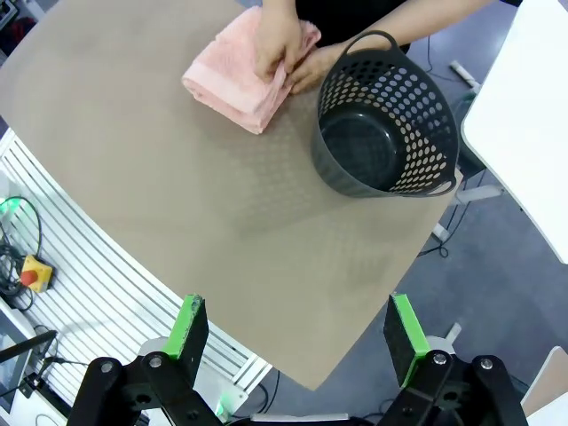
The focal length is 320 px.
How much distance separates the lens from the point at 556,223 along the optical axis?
0.725 meters

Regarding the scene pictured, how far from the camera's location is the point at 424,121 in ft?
1.820

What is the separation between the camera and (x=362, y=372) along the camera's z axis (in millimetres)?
1570

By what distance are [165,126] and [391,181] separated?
492 mm

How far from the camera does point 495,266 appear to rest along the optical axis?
1.644 m

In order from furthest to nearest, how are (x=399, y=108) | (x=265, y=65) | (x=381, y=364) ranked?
(x=381, y=364), (x=399, y=108), (x=265, y=65)

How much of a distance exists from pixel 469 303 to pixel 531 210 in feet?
3.629

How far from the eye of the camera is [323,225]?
0.643 m

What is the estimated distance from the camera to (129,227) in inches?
23.73

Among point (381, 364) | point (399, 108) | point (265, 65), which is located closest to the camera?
point (265, 65)

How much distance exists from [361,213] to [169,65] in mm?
534

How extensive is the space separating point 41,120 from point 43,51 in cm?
21.9

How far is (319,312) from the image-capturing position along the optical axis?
63.1 centimetres

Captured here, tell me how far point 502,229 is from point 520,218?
19.1 cm

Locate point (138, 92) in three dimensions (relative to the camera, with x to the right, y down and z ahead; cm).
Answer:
(-32.3, -27.9, 62.3)

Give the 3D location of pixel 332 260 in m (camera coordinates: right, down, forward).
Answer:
(0.095, 0.083, 0.641)

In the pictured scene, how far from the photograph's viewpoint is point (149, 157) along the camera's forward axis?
617 millimetres

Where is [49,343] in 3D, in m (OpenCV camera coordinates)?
(-0.664, 0.349, 0.682)

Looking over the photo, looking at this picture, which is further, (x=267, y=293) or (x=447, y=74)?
(x=447, y=74)

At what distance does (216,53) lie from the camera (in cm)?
57.1

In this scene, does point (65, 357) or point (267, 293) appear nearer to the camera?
point (267, 293)

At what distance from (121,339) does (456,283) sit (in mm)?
1655
